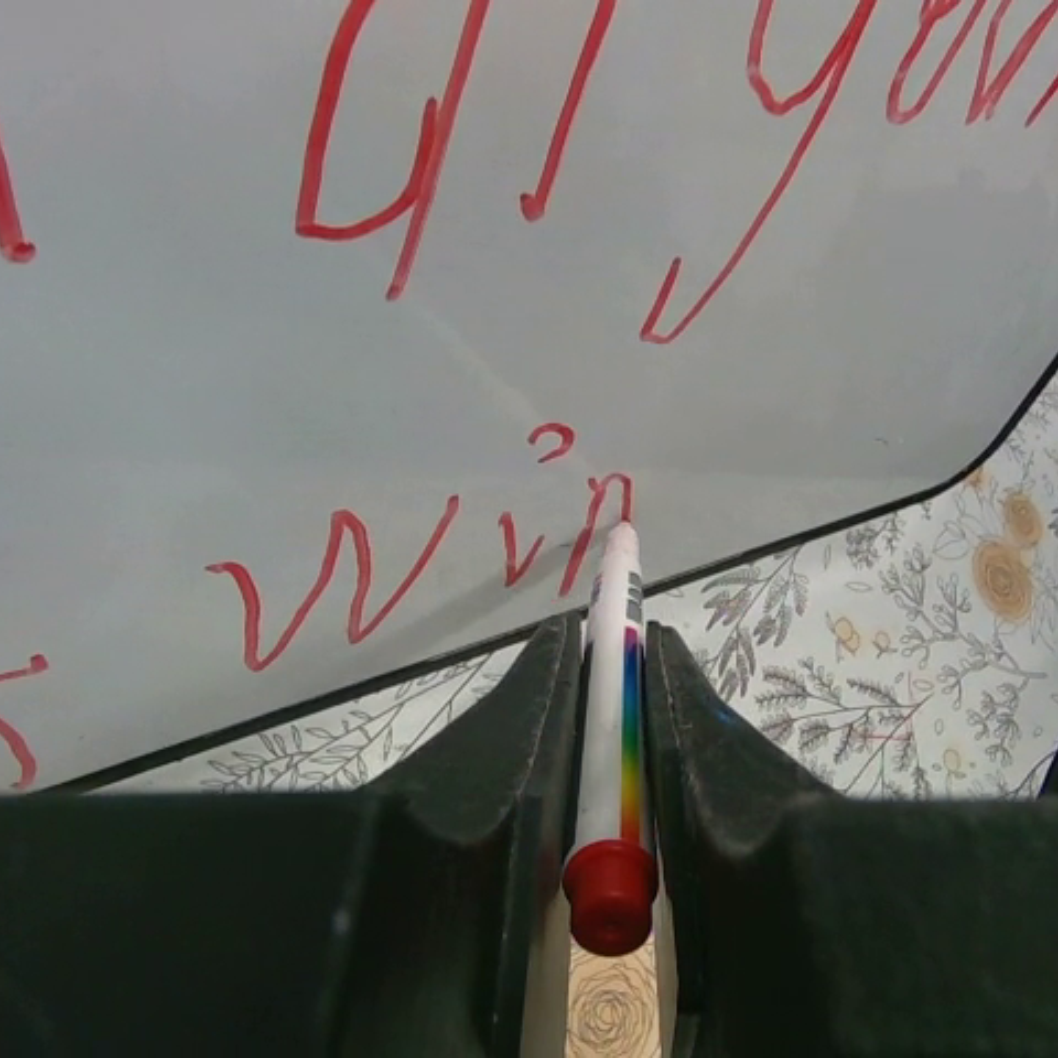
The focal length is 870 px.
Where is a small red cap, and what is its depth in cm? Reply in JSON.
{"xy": [611, 876], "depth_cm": 8.6}
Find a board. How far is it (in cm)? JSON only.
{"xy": [338, 307], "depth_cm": 12.6}
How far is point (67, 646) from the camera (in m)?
0.150
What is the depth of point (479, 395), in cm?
15.5
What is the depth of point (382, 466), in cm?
15.6
